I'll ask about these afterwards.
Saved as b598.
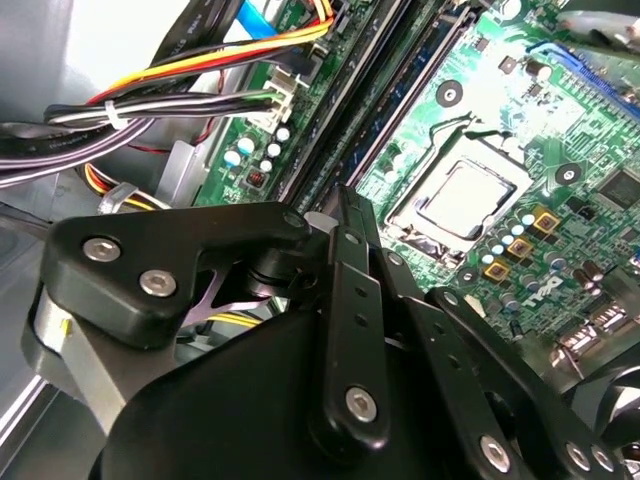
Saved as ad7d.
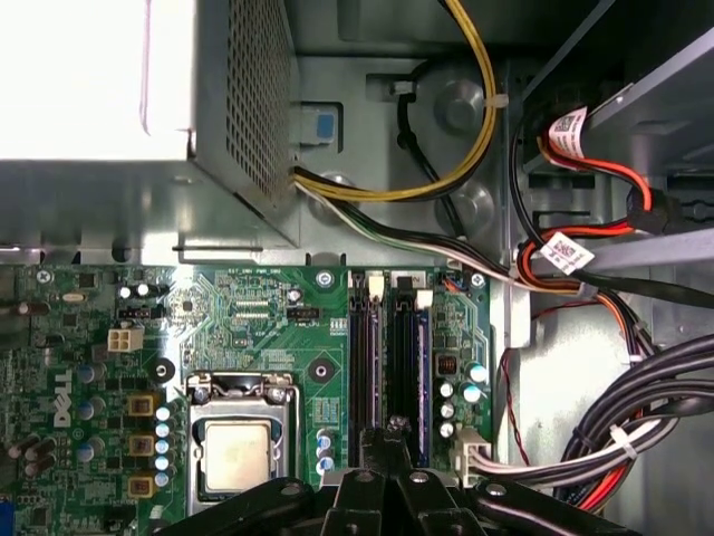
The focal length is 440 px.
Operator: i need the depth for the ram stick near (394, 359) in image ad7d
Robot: About 20.3 cm
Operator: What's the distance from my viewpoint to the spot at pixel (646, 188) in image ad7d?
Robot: About 13.9 cm
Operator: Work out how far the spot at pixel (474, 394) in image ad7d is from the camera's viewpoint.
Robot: About 20.3 cm
